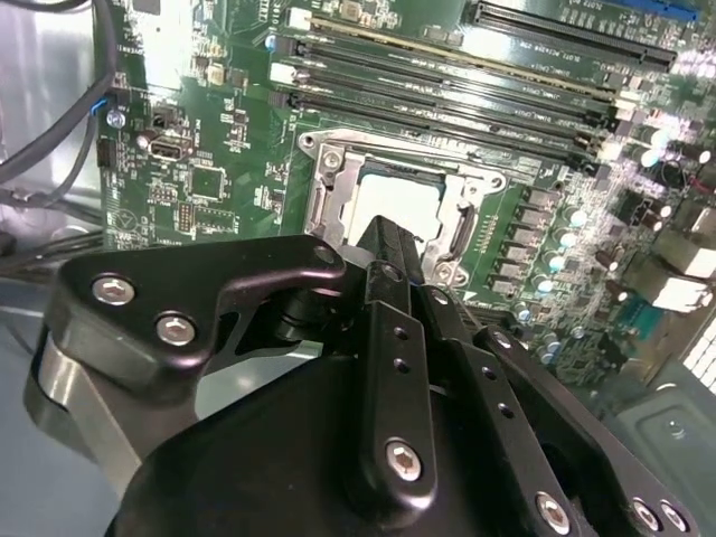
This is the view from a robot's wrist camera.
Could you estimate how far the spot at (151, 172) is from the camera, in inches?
8.5
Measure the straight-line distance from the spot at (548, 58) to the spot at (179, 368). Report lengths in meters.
0.202
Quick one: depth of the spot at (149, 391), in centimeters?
6.7
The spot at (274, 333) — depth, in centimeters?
10.7
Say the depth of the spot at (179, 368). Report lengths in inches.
2.6
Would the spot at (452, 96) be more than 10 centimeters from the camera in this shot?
Yes.
